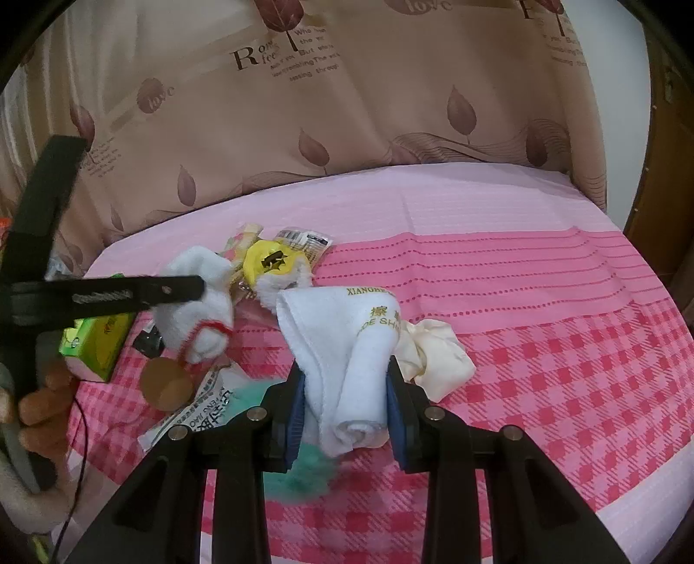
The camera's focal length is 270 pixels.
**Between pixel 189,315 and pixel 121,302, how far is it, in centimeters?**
approx. 6.8 centimeters

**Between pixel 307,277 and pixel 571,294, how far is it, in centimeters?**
approx. 24.2 centimeters

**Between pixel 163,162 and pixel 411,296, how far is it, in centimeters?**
approx. 54.5 centimeters

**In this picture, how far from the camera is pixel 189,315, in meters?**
approx. 0.165 meters

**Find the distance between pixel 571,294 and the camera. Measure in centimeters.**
approx. 17.9 centimeters

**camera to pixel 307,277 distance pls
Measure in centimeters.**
approx. 21.4 centimeters

